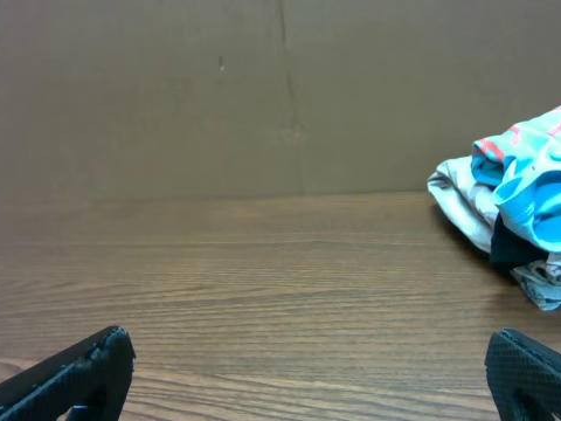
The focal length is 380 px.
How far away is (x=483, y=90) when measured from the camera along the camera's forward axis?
0.51 meters

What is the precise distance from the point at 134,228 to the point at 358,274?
0.37 meters

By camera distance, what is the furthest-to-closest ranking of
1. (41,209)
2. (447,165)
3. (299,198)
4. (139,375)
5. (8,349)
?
(41,209), (299,198), (447,165), (8,349), (139,375)

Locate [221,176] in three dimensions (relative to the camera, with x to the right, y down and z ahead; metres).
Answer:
(-0.100, -0.059, 0.663)

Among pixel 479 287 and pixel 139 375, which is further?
pixel 479 287

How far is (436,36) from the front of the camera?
491 millimetres

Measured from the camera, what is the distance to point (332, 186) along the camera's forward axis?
0.63 m

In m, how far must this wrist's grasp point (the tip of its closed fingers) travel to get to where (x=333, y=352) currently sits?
0.26

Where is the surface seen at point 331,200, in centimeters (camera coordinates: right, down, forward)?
(8.4, -1.6, 61.7)

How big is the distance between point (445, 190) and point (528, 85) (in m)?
0.20

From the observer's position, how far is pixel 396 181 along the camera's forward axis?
0.60 metres

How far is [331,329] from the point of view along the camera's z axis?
35.7 cm

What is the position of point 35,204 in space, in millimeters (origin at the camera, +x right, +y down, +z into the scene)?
(-482, -13, 782)

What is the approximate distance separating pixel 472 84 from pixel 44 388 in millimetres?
579

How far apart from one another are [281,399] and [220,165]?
433mm

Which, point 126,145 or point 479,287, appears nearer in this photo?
point 479,287

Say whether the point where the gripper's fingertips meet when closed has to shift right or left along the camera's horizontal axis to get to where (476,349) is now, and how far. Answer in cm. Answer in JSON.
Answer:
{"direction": "right", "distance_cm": 16.0}

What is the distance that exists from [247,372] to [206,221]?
0.32 m

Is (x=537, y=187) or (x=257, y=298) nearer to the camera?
(x=537, y=187)

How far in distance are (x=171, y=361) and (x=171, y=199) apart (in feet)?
1.33

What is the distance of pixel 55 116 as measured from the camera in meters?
0.67

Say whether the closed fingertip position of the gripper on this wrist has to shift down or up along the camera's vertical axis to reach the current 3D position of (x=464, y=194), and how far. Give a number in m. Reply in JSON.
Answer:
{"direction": "up", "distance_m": 0.053}

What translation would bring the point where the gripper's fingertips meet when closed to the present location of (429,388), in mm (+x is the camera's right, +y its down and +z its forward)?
(108, 103, 188)

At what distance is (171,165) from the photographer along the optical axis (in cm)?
67.3

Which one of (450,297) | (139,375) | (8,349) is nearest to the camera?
(139,375)

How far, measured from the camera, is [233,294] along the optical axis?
0.43 m

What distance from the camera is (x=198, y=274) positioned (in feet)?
1.55
